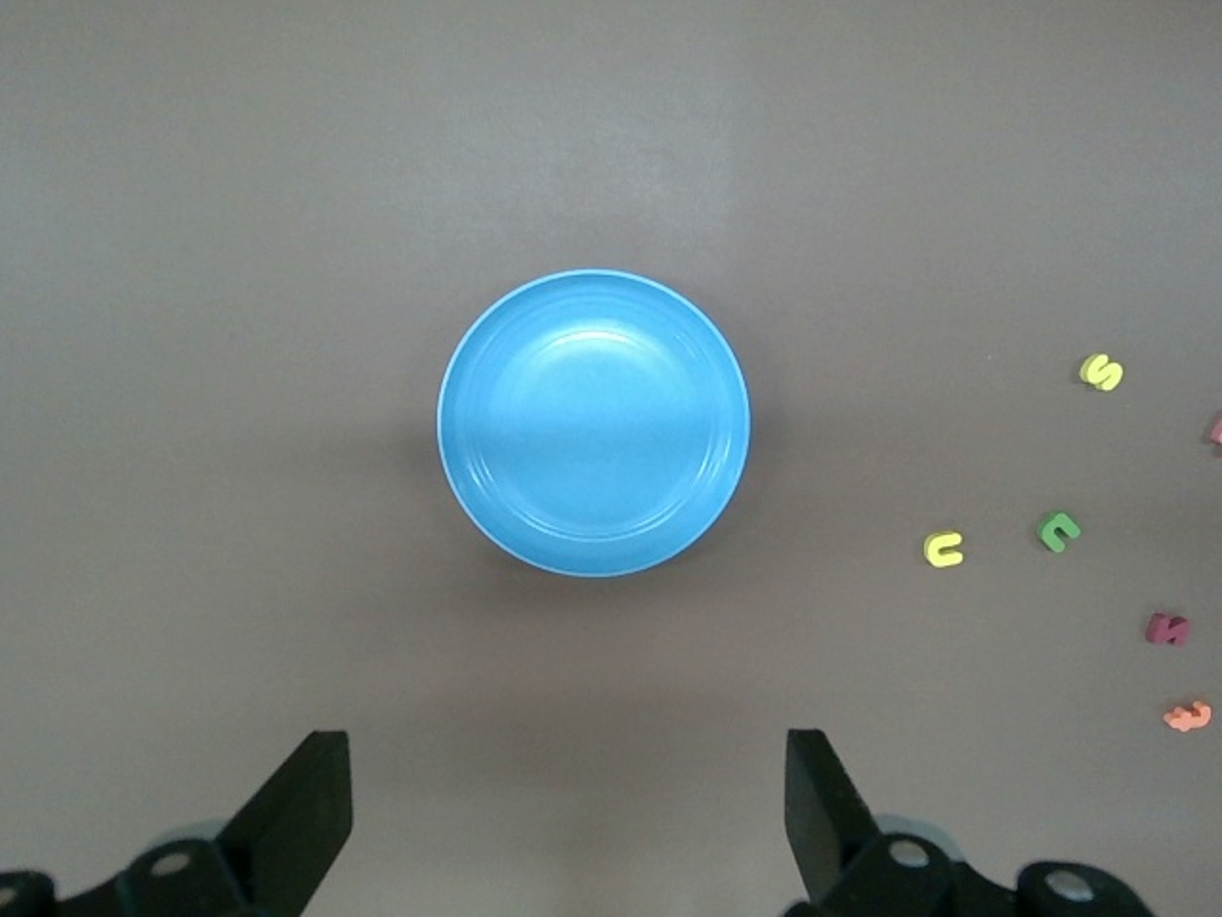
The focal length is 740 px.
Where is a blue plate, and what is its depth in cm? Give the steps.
Location: (596, 419)
Endpoints: (484, 533), (702, 315)
Apparent size = √((702 − 484)² + (533 − 315)²) = 308 px
True size ≈ 19.5 cm
Depth = focal length × true size ÷ apparent size = 740 × 19.5 ÷ 308 = 46.9 cm
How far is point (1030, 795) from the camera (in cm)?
57.1
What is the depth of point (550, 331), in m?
0.467
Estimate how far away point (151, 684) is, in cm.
51.2
